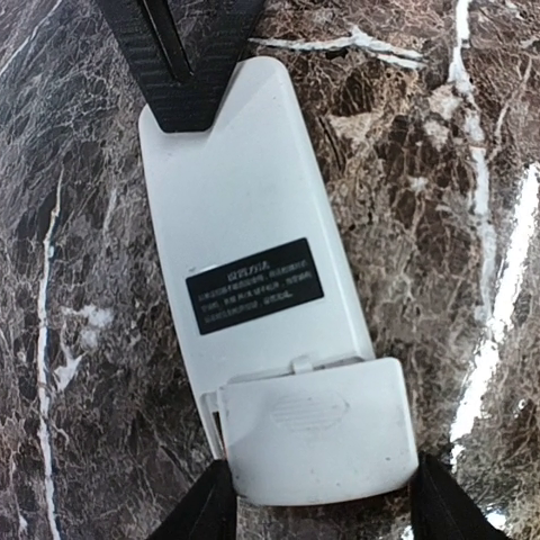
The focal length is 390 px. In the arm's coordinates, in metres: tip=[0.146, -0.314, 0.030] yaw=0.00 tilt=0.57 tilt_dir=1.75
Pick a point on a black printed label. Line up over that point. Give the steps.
Black printed label: at (263, 284)
Going straight down, the gripper lands at: (324, 475)
Error right in the image ≈ -0.016 m
Error up in the image ≈ 0.052 m
Image right, in the arm's axes = (cos(yaw), sin(yaw)) = (cos(0.00), sin(0.00)) = (1.000, 0.000)
Image up, in the arm's axes = (-sin(yaw), cos(yaw)) = (0.000, 1.000)
Move = error right × image right + error up × image up = -0.016 × (1.000, 0.000) + 0.052 × (0.000, 1.000) = (-0.016, 0.052) m
New position = tip + move = (0.146, -0.314) + (-0.016, 0.052) = (0.130, -0.262) m
Length of the move = √((-0.016)² + 0.052²) = 0.054 m
Already lined up (within 0.02 m)? 0.054 ≥ 0.02, so no
